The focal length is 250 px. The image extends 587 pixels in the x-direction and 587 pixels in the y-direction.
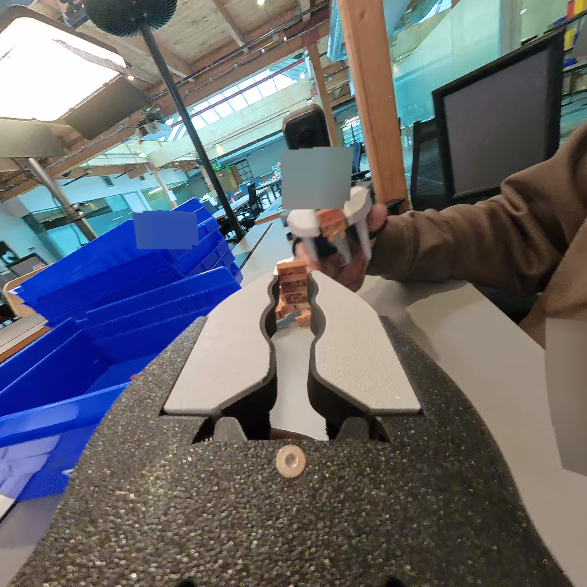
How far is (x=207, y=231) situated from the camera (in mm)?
472

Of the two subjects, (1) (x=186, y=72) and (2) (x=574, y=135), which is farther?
(1) (x=186, y=72)

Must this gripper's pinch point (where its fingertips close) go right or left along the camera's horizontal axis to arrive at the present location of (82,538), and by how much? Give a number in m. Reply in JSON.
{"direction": "left", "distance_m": 0.034}

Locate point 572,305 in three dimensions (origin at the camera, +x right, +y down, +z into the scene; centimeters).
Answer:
(28.4, 1.2, 25.0)

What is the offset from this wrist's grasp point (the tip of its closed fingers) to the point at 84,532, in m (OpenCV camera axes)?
(-0.034, 0.049, -0.103)

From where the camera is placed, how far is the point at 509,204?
34.2 cm

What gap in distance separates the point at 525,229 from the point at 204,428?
17.39 inches

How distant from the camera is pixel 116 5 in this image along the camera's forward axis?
1068 mm

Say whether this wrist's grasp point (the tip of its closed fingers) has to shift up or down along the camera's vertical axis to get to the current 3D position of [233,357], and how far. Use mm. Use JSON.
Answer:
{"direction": "down", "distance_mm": 30}

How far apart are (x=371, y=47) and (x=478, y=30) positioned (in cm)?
210.3

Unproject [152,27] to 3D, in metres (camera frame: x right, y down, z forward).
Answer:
(-0.717, -1.350, 1.249)

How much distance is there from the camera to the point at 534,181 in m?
0.312

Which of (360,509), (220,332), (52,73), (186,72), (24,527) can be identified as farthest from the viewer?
(186,72)

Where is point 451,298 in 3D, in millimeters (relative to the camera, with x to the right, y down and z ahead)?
(207, 6, 324)

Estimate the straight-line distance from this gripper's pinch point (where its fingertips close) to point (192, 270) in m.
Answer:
0.306

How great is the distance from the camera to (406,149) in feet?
13.483

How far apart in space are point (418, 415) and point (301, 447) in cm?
3.2

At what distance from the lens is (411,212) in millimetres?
349

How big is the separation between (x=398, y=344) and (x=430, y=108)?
451.7 cm

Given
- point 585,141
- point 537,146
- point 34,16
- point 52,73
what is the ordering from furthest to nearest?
1. point 537,146
2. point 52,73
3. point 34,16
4. point 585,141

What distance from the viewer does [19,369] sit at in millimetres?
319

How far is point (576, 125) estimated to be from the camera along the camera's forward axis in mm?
2852

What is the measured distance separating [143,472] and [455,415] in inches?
2.82

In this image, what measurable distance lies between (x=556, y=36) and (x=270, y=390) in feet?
2.997

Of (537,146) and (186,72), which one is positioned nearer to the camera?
(537,146)

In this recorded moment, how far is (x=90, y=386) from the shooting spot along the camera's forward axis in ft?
1.269
